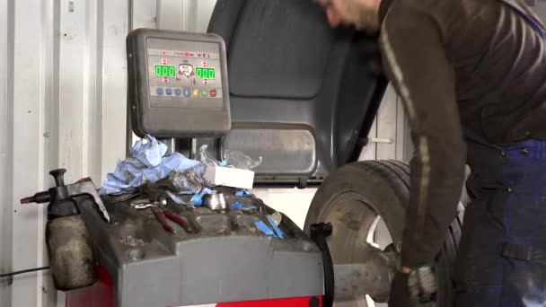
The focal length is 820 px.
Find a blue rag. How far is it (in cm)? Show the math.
Location: (145, 166)
Opposite edges: (101, 188), (198, 161)
Apparent size = sqrt((198 - 101)^2 + (188 - 161)^2) = 101 px
True size: about 30.8 cm
Distance from the camera = focal length * true size / apparent size = 820 * 30.8 / 101 = 250.1 cm
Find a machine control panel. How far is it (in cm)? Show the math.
Location: (177, 83)
Opposite edges: (147, 29), (205, 135)
Apparent size = sqrt((205 - 147)^2 + (135 - 29)^2) = 121 px
True size: about 37.9 cm
Distance from the camera = focal length * true size / apparent size = 820 * 37.9 / 121 = 256.8 cm
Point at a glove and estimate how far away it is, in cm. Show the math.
Location: (422, 285)
Opposite edges: (421, 267), (423, 302)
Apparent size = sqrt((423 - 421)^2 + (302 - 267)^2) = 35 px
True size: about 9.6 cm
Distance from the camera = focal length * true size / apparent size = 820 * 9.6 / 35 = 224.9 cm
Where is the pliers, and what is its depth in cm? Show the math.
Location: (162, 214)
Opposite edges: (135, 201), (192, 231)
Apparent size = sqrt((192 - 135)^2 + (231 - 201)^2) = 64 px
True size: about 17.6 cm
Distance from the camera = focal length * true size / apparent size = 820 * 17.6 / 64 = 225.5 cm
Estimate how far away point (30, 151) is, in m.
3.057
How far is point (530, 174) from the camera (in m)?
2.122
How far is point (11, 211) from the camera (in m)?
3.035
